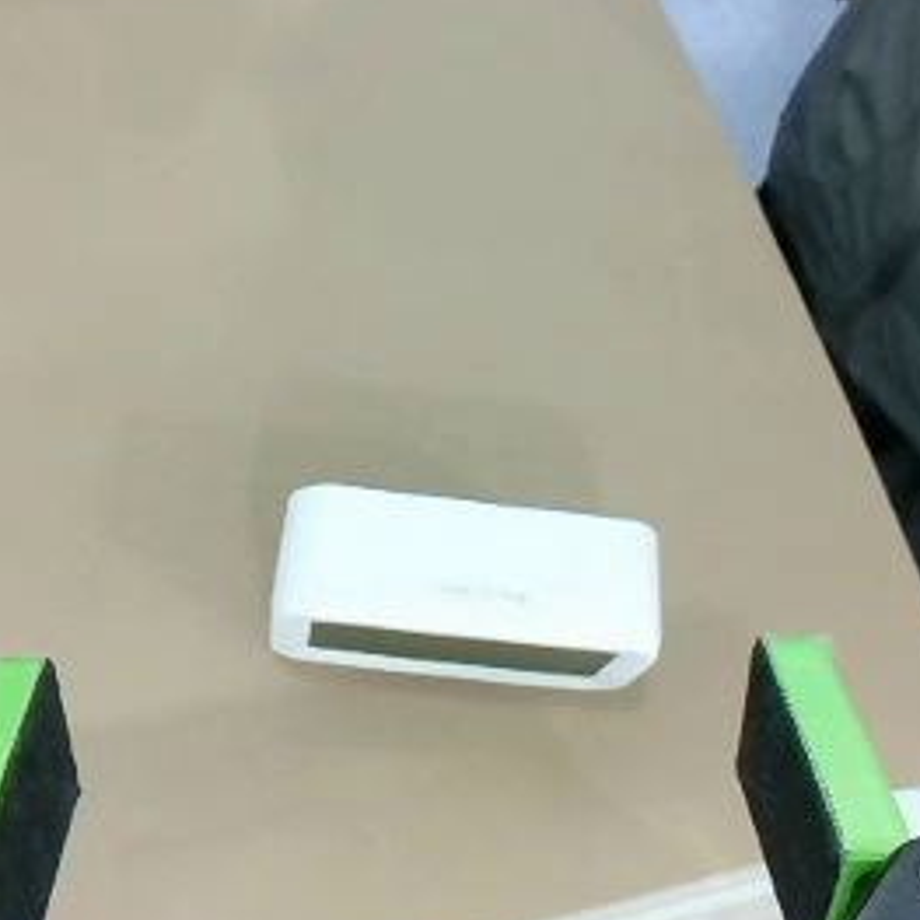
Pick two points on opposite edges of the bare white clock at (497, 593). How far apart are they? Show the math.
Physical span ~ 13.3 cm
Opposite edges: (278, 568), (660, 613)
Apparent span = sqrt((660 - 278)**2 + (613 - 568)**2) = 385 px
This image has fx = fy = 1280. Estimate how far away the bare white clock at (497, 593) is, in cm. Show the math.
Distance = focal length * physical span / apparent span = 1280 * 13.3 / 385 = 44.2 cm
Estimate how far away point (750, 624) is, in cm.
50.1
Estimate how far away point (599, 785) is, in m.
0.464
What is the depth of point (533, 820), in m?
0.455
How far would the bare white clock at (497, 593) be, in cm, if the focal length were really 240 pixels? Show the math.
Distance = focal length * physical span / apparent span = 240 * 13.3 / 385 = 8.3 cm
